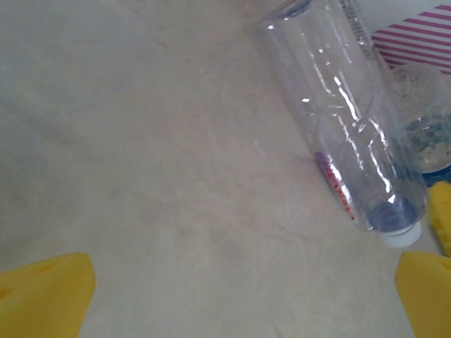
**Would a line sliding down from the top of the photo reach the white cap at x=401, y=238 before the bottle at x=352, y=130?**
no

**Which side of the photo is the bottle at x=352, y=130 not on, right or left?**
left

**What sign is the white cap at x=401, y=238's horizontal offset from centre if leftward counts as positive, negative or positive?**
negative

